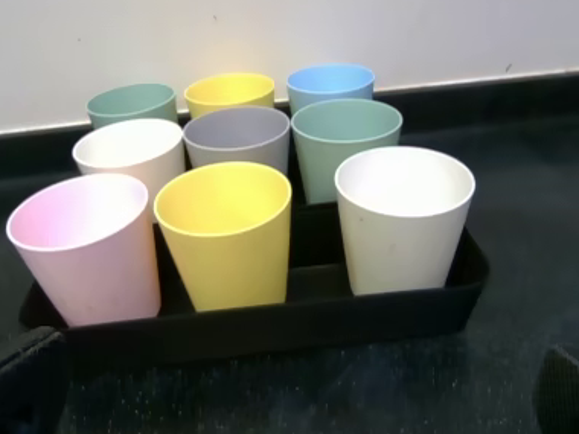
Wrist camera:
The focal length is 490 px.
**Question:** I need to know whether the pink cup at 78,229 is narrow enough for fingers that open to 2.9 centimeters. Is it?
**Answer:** No

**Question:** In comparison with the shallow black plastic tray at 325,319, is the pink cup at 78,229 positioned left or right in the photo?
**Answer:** Left

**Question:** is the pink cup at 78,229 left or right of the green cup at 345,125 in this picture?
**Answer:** Left

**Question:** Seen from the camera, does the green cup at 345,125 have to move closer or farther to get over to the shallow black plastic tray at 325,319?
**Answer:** Closer

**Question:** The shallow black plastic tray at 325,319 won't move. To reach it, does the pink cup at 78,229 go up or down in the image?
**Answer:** Down

